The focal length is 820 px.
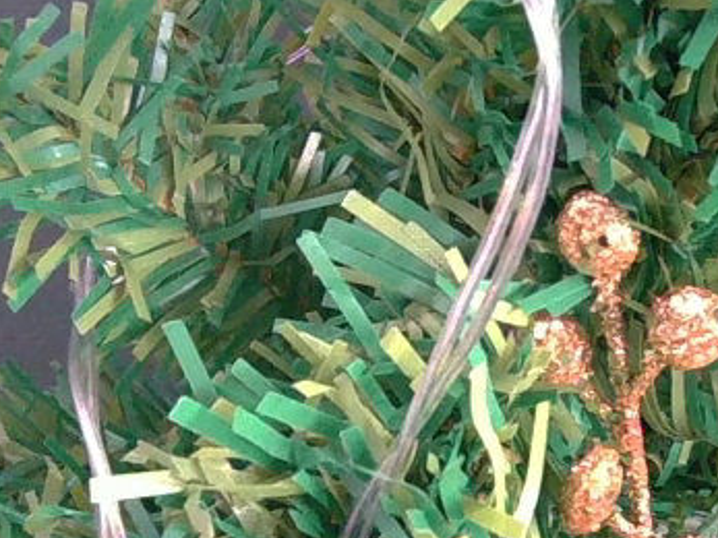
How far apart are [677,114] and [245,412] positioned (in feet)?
0.174

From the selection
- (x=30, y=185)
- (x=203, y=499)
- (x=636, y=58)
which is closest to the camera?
(x=636, y=58)

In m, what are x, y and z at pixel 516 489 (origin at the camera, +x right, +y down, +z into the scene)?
(0.017, 0.023, 0.084)

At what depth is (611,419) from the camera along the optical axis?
9.1cm

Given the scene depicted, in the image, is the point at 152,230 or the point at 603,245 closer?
the point at 603,245

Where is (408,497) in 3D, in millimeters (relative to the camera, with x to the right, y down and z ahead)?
(5, 23, 81)

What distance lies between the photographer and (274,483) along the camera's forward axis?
87 millimetres

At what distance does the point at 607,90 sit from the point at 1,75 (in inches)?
3.11

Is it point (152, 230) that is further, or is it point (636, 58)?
point (152, 230)

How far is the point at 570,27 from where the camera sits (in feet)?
0.235

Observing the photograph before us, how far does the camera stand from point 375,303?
0.310 ft

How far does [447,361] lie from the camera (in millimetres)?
81

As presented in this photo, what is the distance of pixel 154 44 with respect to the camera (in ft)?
0.413

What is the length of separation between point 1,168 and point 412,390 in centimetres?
6.4

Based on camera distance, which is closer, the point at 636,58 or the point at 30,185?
the point at 636,58

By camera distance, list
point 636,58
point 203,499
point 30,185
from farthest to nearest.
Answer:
1. point 30,185
2. point 203,499
3. point 636,58

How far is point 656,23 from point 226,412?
5.7 cm

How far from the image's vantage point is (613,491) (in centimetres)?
8.8

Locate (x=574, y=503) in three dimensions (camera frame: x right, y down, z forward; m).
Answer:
(0.024, 0.026, 0.088)

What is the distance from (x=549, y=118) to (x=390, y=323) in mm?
32

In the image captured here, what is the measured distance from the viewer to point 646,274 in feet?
0.286

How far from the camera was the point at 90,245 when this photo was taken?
0.385 ft
